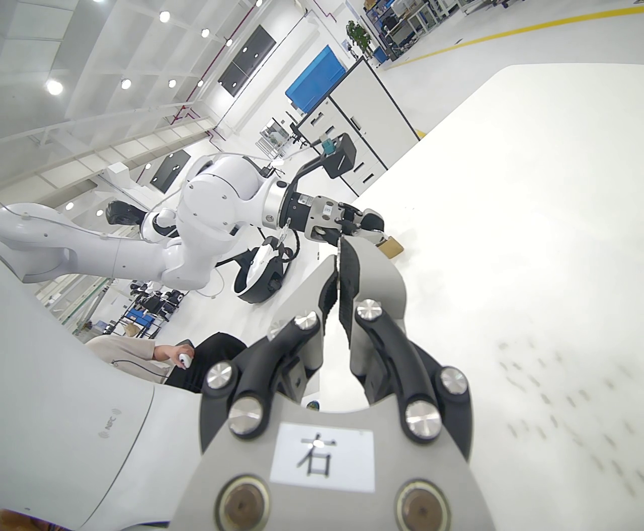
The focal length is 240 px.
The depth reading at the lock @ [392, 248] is 0.38 meters.
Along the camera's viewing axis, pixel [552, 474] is 0.13 meters out.
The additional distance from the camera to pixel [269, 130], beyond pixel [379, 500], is 5.12 meters.
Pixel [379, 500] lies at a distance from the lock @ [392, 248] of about 0.36 meters.
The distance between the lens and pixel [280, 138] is 5.11 meters.
